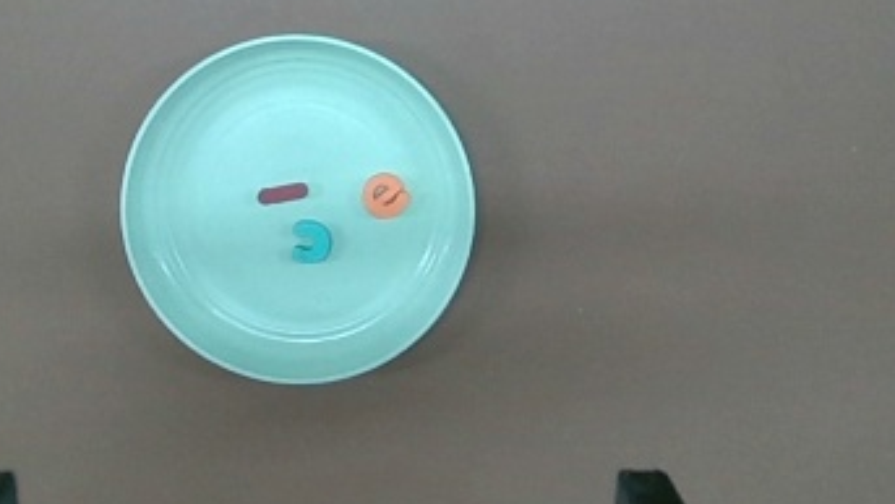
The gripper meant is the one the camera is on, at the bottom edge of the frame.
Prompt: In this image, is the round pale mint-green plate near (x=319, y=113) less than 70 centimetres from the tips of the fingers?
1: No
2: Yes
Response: 2

